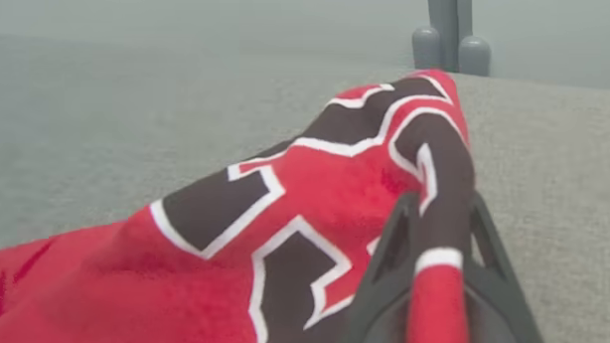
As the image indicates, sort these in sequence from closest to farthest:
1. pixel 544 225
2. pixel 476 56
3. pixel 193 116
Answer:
pixel 544 225, pixel 193 116, pixel 476 56

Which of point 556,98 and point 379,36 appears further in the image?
point 379,36

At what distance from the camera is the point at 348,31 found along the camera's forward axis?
68.0 cm

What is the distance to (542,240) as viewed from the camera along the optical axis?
0.19 meters

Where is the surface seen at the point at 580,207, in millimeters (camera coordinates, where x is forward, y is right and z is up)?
(200, 121, -17)

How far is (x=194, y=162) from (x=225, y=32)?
22.02 inches

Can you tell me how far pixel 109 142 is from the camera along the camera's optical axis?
0.32m

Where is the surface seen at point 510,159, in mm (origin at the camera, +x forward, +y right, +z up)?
(234, 102, 6)

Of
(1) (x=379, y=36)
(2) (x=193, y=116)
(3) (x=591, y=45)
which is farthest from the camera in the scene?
(1) (x=379, y=36)

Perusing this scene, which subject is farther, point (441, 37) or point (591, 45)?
point (441, 37)

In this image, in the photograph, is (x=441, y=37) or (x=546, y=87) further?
(x=441, y=37)

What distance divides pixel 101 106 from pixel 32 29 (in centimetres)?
81.4

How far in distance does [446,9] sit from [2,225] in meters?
0.49

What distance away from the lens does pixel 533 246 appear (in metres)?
0.19

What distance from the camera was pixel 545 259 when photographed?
18.3 centimetres

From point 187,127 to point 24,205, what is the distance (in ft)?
0.28

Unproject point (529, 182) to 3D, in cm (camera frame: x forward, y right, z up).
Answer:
(21.8, 10.5, -0.5)

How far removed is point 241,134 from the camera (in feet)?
0.97

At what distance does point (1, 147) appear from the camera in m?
0.34

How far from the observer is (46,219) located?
272 millimetres

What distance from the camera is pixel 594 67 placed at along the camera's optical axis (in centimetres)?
51.1

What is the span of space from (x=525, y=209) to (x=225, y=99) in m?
0.20

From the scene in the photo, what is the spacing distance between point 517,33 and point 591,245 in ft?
1.40
